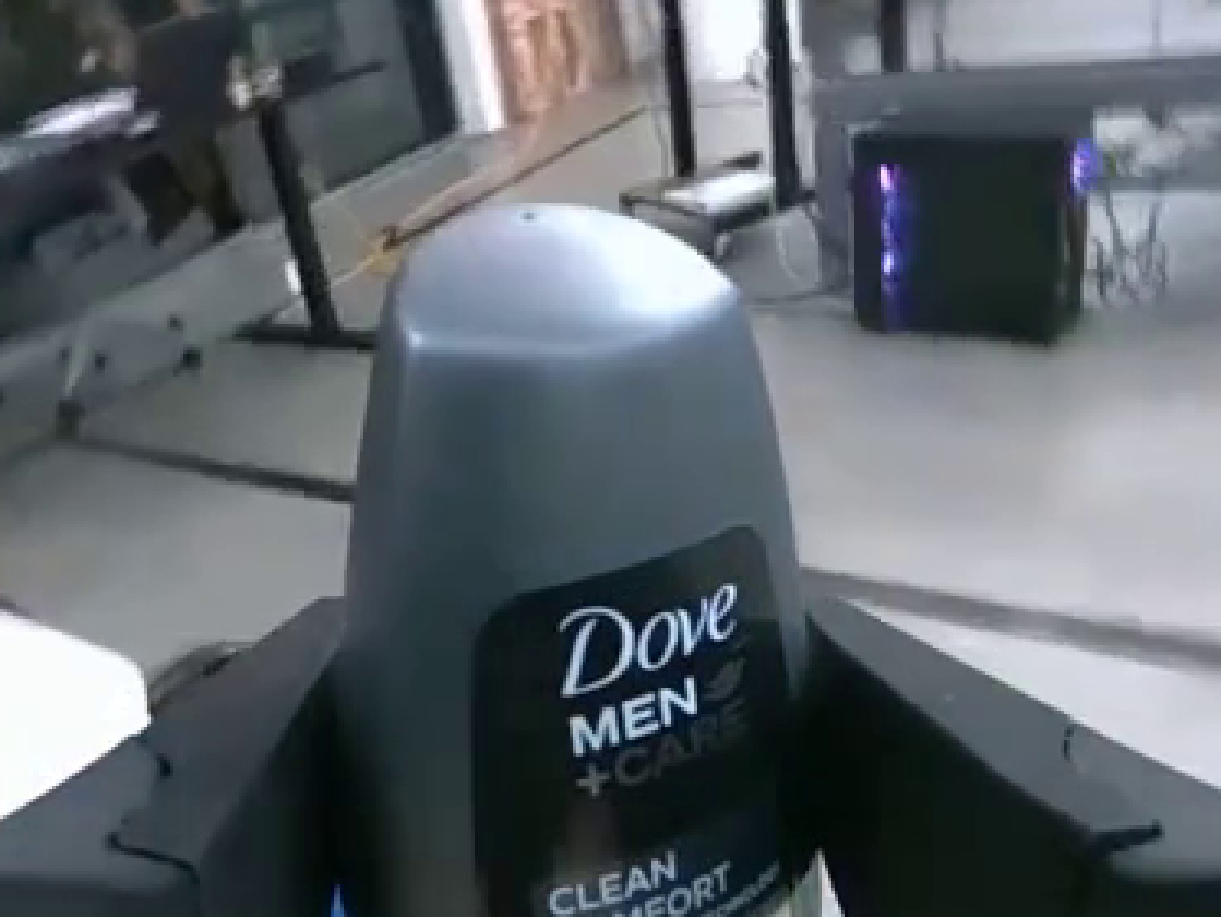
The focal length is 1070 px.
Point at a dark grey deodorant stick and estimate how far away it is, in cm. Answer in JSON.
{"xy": [581, 895], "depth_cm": 7.7}
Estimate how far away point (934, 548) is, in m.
1.82
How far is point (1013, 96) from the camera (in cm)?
229.6
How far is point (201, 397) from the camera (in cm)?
311.0
